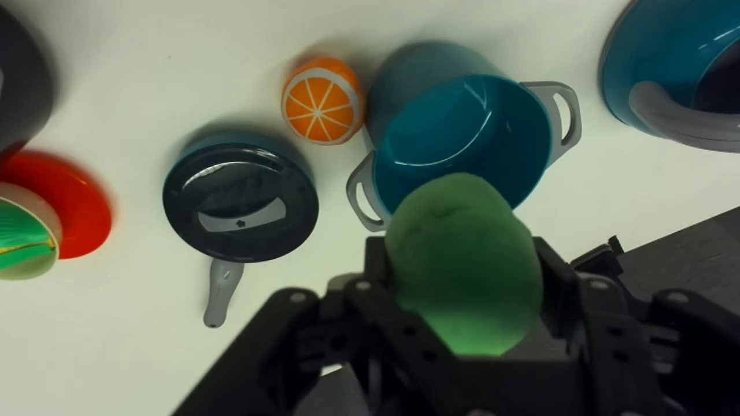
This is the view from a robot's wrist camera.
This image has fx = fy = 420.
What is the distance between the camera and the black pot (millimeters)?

227 mm.

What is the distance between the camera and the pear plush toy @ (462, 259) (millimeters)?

141 mm.

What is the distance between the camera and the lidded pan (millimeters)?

306 mm.

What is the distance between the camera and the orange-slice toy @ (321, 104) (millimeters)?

260 mm.

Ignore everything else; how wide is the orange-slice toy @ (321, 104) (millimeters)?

53 mm.

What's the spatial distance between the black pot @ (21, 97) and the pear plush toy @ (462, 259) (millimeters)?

246 mm.

